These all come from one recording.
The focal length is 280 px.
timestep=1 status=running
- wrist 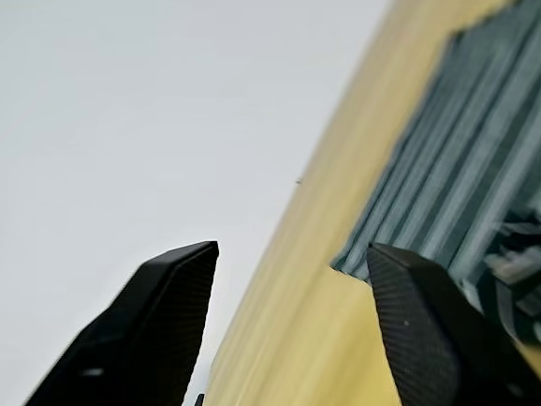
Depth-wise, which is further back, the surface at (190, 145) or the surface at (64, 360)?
the surface at (190, 145)
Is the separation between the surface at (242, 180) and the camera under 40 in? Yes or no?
yes
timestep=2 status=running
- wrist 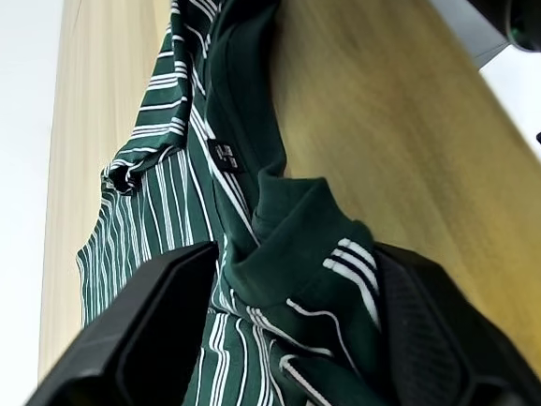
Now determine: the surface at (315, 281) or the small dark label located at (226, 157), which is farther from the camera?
the small dark label located at (226, 157)
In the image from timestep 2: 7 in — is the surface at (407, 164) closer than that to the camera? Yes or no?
yes
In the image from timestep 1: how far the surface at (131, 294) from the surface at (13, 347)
about 37.3 in
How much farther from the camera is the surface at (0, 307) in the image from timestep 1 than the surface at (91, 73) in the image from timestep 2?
8.2 in
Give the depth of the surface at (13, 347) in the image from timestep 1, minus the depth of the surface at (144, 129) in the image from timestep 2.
18.1 in
